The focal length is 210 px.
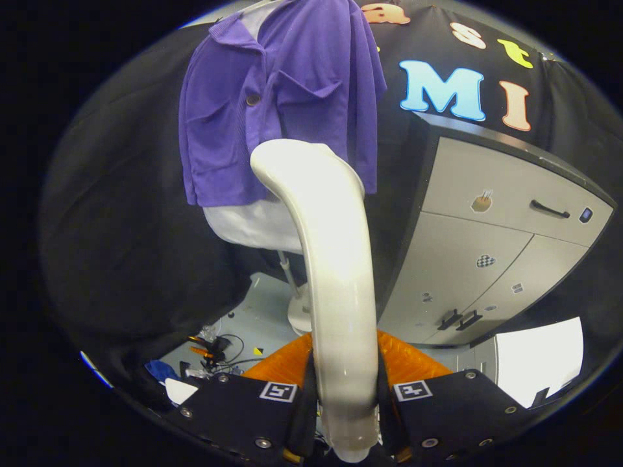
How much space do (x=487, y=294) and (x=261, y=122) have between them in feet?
2.230

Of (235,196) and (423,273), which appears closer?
(235,196)

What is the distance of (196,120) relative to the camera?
0.290 meters

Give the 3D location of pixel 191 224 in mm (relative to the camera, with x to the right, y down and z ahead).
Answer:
(-589, -53, 918)

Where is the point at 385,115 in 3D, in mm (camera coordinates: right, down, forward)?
(266, -539, 675)

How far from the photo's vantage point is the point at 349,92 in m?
0.254

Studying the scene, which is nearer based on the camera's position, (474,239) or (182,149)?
(474,239)

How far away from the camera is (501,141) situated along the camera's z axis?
0.186 metres

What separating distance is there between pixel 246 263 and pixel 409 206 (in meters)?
1.221

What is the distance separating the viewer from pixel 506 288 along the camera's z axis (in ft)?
1.216

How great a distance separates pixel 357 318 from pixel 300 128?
29.3 cm

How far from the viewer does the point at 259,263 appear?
149.4 cm

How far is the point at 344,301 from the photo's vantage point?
0.317ft

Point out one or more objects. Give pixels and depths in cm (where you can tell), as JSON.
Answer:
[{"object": "grey cabinet", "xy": [495, 246], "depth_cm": 30.1}, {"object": "white garment steamer", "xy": [332, 259]}, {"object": "white dummy", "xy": [254, 223], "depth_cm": 40.5}]

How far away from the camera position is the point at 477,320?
0.527 m

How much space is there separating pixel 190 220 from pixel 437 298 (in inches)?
41.68

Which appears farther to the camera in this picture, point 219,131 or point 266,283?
point 266,283

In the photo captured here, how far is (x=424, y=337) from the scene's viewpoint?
0.745 m
